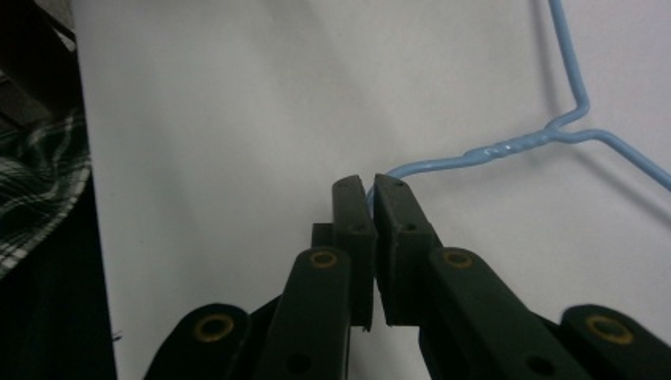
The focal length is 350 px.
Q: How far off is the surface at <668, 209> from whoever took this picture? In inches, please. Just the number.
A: 5.1
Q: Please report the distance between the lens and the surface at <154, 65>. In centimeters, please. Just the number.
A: 16.6
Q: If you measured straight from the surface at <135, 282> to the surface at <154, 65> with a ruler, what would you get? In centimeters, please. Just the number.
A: 10.2
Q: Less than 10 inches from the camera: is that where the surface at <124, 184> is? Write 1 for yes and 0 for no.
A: 1
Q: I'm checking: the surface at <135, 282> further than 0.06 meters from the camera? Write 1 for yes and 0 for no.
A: 1
